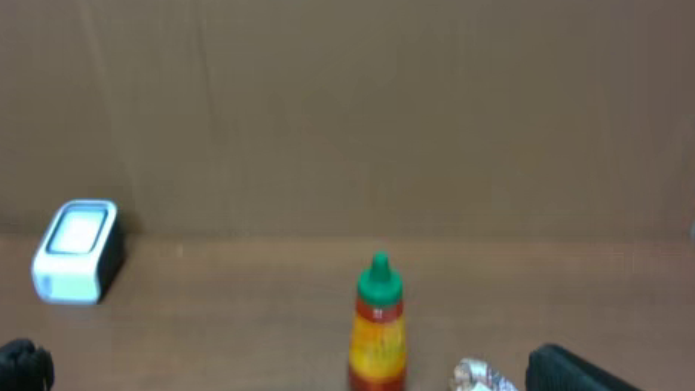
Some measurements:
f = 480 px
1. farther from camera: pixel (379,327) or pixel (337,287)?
Pixel (337,287)
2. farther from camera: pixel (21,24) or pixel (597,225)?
Pixel (597,225)
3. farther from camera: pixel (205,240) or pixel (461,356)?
Pixel (205,240)
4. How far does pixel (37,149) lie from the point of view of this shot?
25.8 in
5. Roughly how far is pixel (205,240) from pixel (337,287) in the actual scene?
8.8 in
